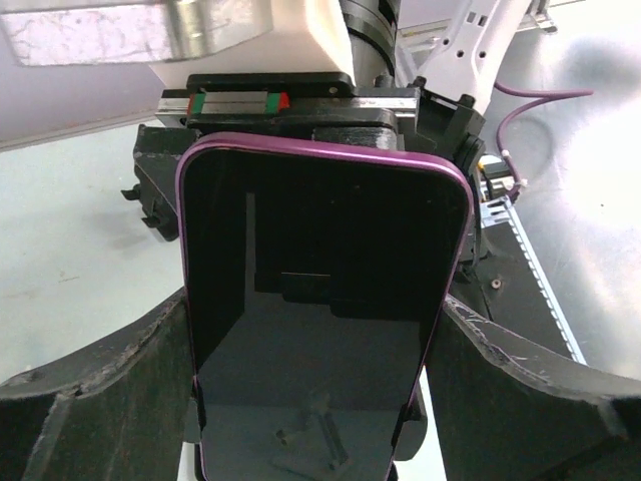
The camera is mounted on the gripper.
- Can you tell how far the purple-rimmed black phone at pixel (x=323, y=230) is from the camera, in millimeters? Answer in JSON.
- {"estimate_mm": 102}
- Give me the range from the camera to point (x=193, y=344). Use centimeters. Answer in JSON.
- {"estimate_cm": 12.0}
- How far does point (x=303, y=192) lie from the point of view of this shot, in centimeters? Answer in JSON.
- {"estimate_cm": 9.7}
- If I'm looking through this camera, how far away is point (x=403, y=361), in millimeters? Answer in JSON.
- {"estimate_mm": 124}
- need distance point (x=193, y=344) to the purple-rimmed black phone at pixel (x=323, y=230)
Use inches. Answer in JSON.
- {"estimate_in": 2.0}
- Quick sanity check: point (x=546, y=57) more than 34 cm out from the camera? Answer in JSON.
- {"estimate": true}
